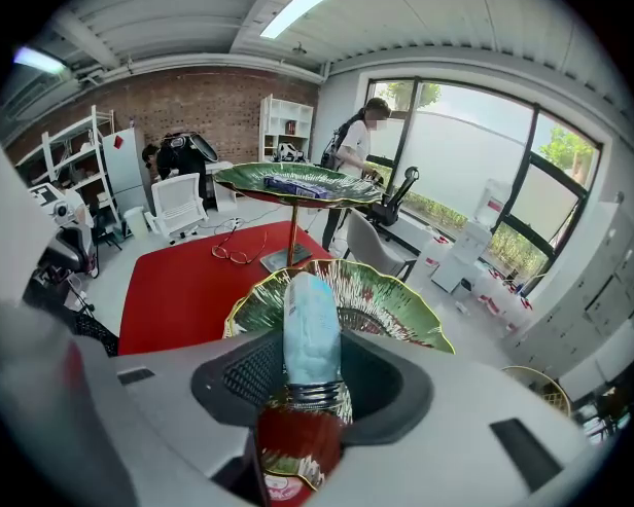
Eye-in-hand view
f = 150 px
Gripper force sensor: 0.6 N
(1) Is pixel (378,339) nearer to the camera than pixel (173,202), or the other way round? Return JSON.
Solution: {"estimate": "pixel (378,339)"}
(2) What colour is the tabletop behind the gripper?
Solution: Red
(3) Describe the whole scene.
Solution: A wide-angle camera looks over a gripper at a tiered stand with green, leaf-like dishes in a bright indoor workspace. A pale blue item is in front of the stand, between the dark gripper parts. Behind are chairs, shelves, a brick wall and large windows.
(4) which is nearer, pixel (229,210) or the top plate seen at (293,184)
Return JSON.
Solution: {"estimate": "top plate seen at (293,184)"}
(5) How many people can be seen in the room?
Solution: Two
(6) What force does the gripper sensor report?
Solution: 0.6 N
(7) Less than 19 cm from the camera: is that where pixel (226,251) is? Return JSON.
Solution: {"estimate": false}
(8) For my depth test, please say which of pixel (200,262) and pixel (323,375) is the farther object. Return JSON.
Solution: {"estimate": "pixel (200,262)"}
